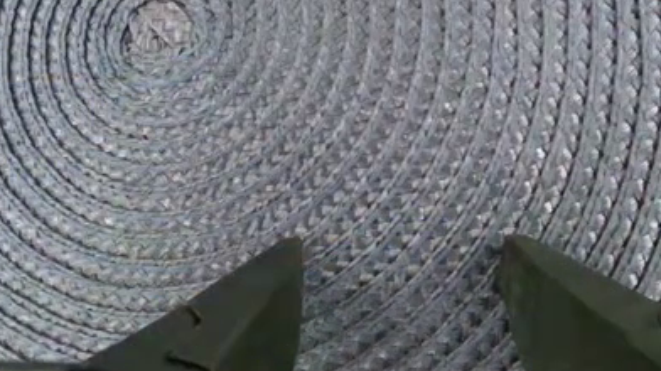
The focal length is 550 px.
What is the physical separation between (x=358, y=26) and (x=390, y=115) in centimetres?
2.1

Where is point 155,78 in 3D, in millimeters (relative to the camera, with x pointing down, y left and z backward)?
(-25, 40, -127)

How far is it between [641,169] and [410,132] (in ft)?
0.151

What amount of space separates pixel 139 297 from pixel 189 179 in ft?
0.092

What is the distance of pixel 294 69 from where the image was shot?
0.399ft

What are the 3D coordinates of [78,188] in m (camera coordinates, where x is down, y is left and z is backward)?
(0.000, 0.057, -0.127)

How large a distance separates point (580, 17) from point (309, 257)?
76 mm

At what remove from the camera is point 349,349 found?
0.113 meters

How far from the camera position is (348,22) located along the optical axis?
0.120 metres

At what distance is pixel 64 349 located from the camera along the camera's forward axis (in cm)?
12.3

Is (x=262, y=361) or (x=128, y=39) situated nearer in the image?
(x=262, y=361)

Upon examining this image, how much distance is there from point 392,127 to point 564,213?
3.9 centimetres

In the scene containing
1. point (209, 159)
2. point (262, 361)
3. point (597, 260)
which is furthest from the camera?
point (209, 159)

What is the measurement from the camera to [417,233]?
0.372 feet

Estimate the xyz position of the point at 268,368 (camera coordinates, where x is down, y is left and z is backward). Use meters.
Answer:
(0.026, 0.009, -0.080)

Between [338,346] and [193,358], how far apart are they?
0.056m

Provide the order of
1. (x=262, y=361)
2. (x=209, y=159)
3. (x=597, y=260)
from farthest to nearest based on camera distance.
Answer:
(x=209, y=159) > (x=597, y=260) > (x=262, y=361)

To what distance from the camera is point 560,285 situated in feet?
0.265

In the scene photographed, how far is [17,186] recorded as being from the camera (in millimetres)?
128

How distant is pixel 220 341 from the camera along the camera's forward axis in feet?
0.216

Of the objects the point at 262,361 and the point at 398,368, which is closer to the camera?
the point at 262,361

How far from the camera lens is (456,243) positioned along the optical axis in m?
0.112
